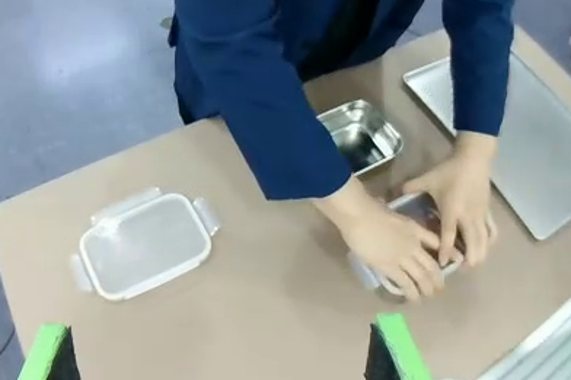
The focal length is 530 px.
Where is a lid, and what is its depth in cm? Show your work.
Location: (143, 245)
Opposite edges: (77, 271), (210, 212)
Apparent size = √((210 - 77)² + (271 - 212)²) = 145 px
Physical size ≈ 22.5 cm
Distance = focal length · physical size / apparent size = 530 · 22.5 / 145 = 82.2 cm
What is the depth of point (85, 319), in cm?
73.9
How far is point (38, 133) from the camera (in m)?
2.067
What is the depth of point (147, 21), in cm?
240.4
